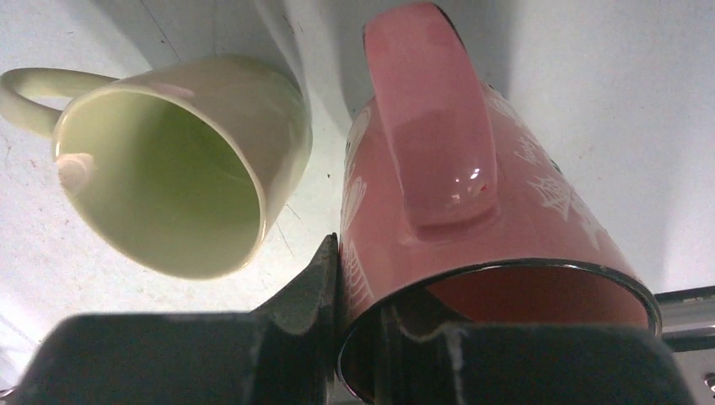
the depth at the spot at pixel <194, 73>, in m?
About 0.143 metres from the camera.
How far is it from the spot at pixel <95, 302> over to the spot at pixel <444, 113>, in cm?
Just about 38.3 centimetres.
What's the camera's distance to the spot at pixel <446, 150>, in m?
Roughly 0.067 metres.
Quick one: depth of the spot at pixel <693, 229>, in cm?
It's roughly 21.3 centimetres from the lens.
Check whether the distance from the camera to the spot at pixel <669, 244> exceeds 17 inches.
No.
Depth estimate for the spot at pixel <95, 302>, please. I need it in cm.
Estimated at 32.8 centimetres.
